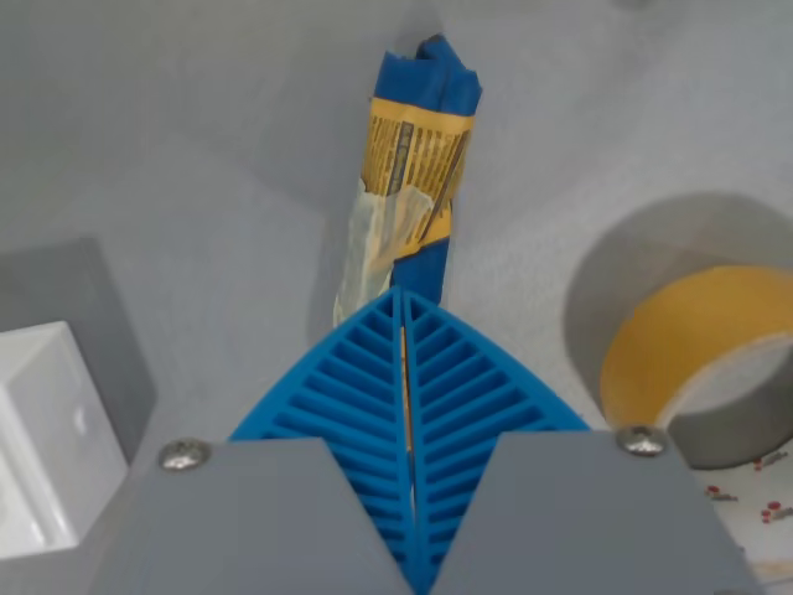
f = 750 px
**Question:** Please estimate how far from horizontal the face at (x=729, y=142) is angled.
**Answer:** 0°

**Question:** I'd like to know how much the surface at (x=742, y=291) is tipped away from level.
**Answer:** 88°

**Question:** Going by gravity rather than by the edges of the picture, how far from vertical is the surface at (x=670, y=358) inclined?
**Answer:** 1°

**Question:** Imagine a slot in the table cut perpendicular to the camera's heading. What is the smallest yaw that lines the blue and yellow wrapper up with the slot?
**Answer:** 84°

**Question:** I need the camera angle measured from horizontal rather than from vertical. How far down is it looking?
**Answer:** 67°

